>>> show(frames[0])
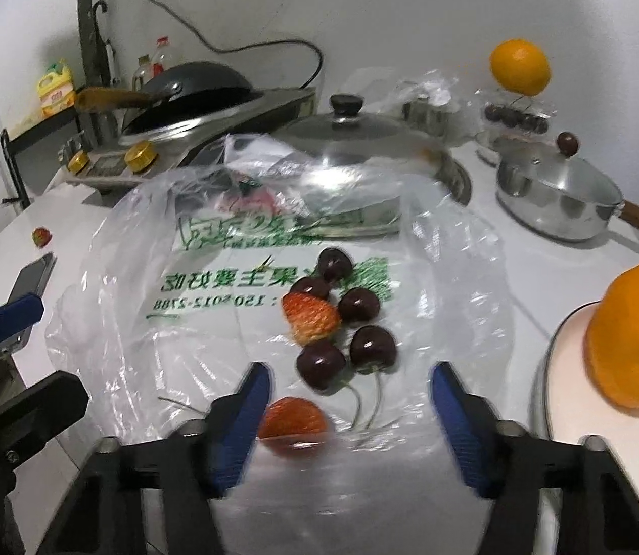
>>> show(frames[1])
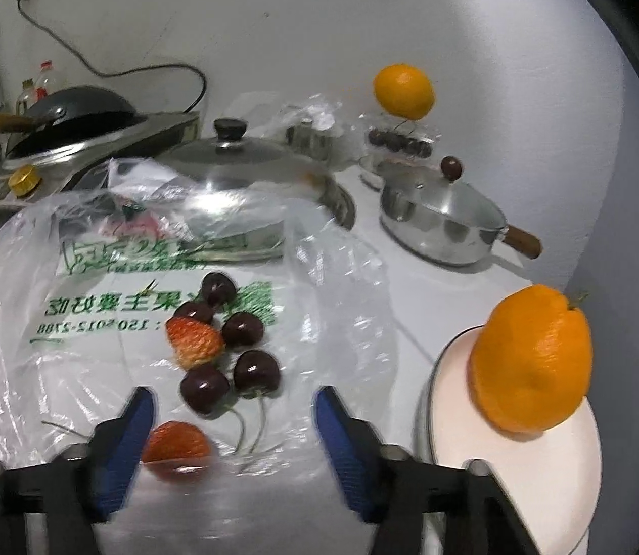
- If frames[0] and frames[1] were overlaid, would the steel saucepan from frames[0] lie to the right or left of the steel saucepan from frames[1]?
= right
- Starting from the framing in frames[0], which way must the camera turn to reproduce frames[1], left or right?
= right
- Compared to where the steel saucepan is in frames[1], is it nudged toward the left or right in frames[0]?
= right
